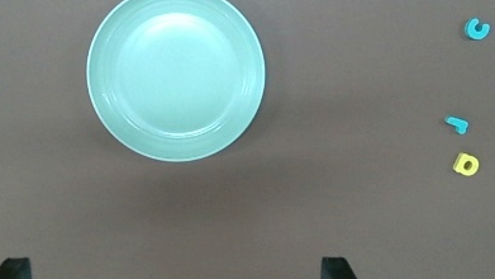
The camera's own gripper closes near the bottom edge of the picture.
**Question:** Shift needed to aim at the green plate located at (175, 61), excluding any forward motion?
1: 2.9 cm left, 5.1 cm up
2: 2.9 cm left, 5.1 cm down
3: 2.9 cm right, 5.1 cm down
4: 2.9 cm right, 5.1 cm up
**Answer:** 1

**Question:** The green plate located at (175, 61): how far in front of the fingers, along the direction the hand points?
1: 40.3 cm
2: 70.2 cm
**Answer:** 1

